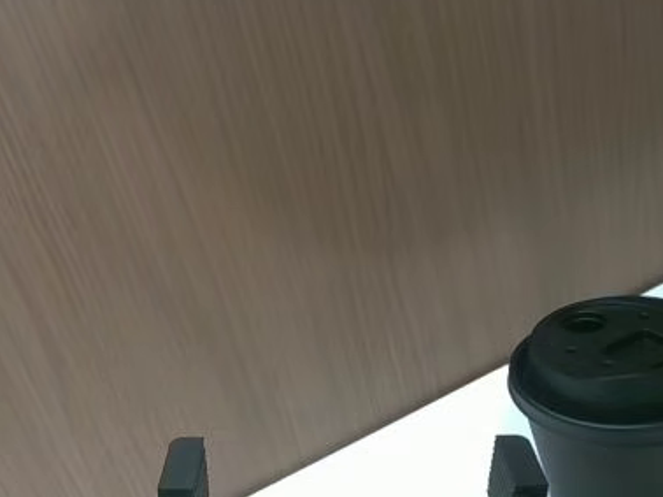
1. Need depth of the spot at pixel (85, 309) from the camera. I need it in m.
Somewhere near 0.348 meters.
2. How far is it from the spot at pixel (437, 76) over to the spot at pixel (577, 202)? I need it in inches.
Around 5.7 inches, point to point.
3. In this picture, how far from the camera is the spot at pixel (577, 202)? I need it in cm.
I'd estimate 47.6 centimeters.
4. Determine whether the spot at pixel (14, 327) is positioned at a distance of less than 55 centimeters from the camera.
yep
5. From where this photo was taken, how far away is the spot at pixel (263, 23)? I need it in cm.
Maybe 35.9 centimeters.
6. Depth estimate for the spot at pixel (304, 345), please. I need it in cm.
It's roughly 40.7 centimeters from the lens.
